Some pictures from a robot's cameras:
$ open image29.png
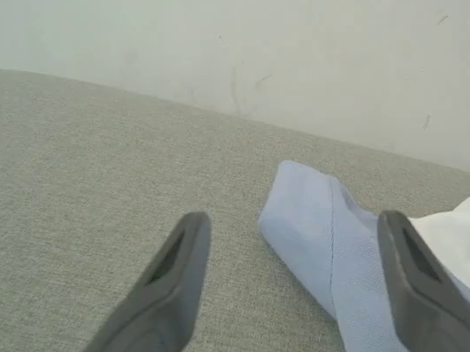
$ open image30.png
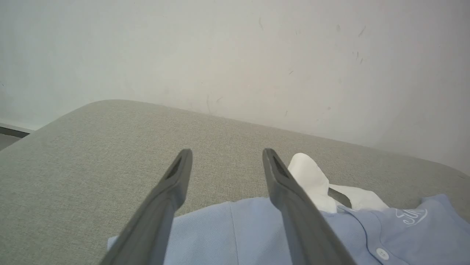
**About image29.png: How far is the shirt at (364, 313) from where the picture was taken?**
18.1 cm

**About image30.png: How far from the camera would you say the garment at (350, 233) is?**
19.3 cm

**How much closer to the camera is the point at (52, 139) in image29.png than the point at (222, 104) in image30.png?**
26.0 cm

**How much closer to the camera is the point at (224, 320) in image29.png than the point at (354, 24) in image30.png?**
23.2 cm

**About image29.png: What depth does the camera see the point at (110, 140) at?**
36.2 cm

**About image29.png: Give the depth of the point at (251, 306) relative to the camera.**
22.6 cm

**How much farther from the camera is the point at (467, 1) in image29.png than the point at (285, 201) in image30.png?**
38.3 cm

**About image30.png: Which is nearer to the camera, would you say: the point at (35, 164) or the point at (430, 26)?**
the point at (35, 164)

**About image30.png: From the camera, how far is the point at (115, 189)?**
22.8 cm

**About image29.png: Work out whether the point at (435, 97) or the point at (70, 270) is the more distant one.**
the point at (435, 97)

